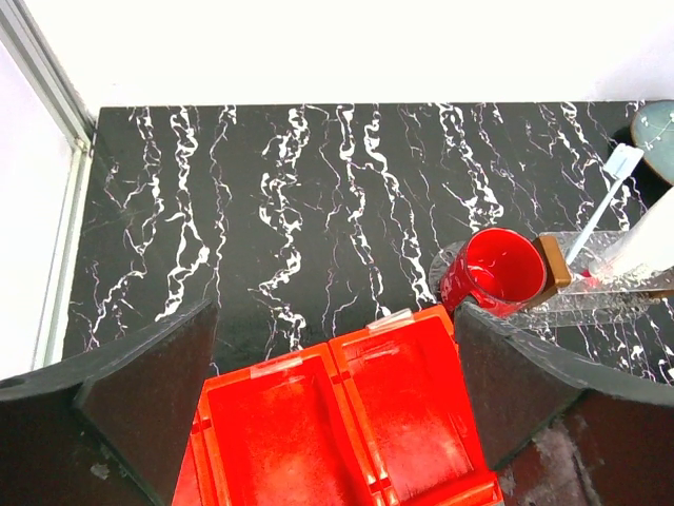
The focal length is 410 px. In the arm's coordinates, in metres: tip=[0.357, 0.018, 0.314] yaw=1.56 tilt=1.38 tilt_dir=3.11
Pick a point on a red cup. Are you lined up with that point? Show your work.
Red cup: pixel (497, 268)
Going straight down, the gripper lands at: (304, 422)
Gap right in the image ~ 0.216 m
Gap up in the image ~ 0.168 m
Image right, in the arm's axes = (cos(yaw), sin(yaw)) = (cos(1.56), sin(1.56)) = (0.011, 1.000)
Image up, in the arm's axes = (-sin(yaw), cos(yaw)) = (-1.000, 0.011)
Move = gap right * image right + gap up * image up = 0.216 * (0.011, 1.000) + 0.168 * (-1.000, 0.011) = (-0.166, 0.218) m
New position = tip + move = (0.357, 0.018) + (-0.166, 0.218) = (0.191, 0.236) m
Length of the move = sqrt((-0.166)**2 + 0.218**2) = 0.274 m
Lined up (within 0.02 m)? 0.274 >= 0.02, so no
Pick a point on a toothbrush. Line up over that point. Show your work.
Toothbrush: pixel (626, 157)
Going straight down, the gripper lands at: (304, 422)
Gap right in the image ~ 0.276 m
Gap up in the image ~ 0.206 m
Image right, in the arm's axes = (cos(yaw), sin(yaw)) = (cos(1.56), sin(1.56)) = (0.011, 1.000)
Image up, in the arm's axes = (-sin(yaw), cos(yaw)) = (-1.000, 0.011)
Move = gap right * image right + gap up * image up = 0.276 * (0.011, 1.000) + 0.206 * (-1.000, 0.011) = (-0.203, 0.278) m
New position = tip + move = (0.357, 0.018) + (-0.203, 0.278) = (0.154, 0.296) m
Length of the move = sqrt((-0.203)**2 + 0.278**2) = 0.344 m
Lined up before moving (within 0.02 m)? 0.344 >= 0.02, so no
